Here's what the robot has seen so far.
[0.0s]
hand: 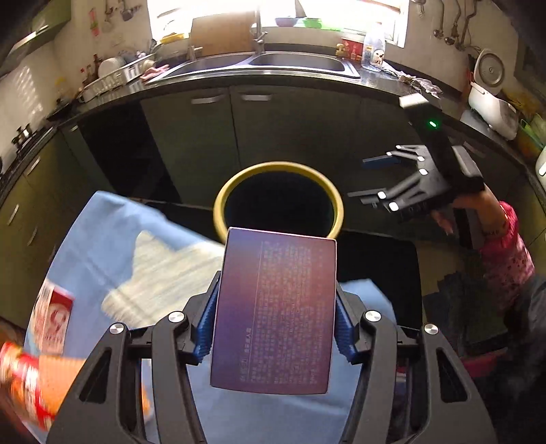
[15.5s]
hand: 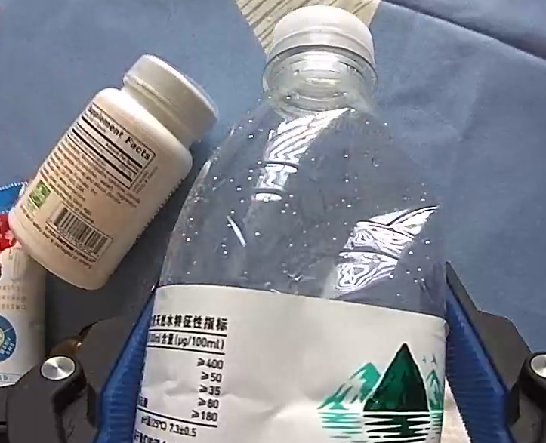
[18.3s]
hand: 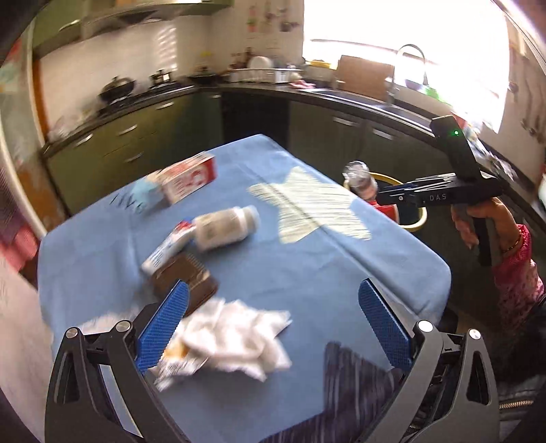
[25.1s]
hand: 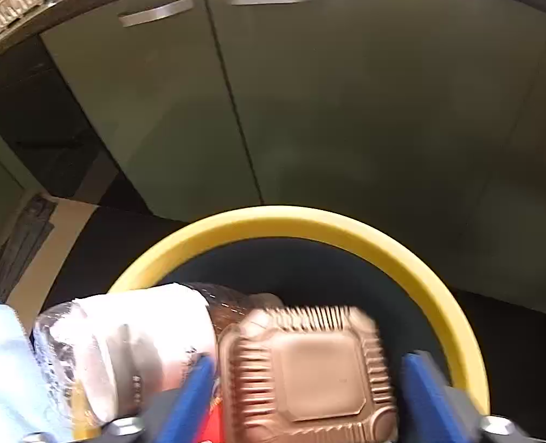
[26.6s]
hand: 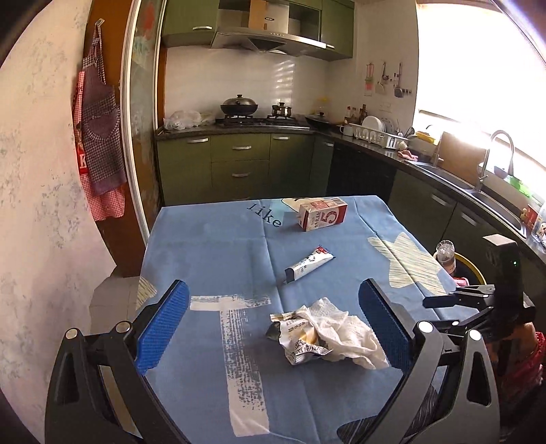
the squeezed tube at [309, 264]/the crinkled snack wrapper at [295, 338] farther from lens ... the squeezed tube
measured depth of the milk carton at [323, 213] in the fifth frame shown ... 45.3 centimeters
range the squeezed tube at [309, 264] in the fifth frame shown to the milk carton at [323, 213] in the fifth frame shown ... 16.1 centimeters
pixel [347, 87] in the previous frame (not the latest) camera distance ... 40.1 centimeters
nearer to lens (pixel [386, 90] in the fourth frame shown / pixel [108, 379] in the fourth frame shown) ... pixel [108, 379] in the fourth frame shown
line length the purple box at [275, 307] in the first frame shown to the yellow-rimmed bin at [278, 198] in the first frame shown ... 41.5 centimeters
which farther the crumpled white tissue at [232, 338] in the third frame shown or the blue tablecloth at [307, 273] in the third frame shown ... the blue tablecloth
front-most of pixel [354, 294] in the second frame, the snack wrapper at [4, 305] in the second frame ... pixel [354, 294] in the second frame
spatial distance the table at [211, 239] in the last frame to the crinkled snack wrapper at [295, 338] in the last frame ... 26.0 centimeters
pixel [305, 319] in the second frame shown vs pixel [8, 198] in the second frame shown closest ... pixel [305, 319] in the second frame shown
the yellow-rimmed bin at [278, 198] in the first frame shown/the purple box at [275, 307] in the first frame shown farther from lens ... the yellow-rimmed bin
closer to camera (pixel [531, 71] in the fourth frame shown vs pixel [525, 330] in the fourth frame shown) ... pixel [531, 71] in the fourth frame shown
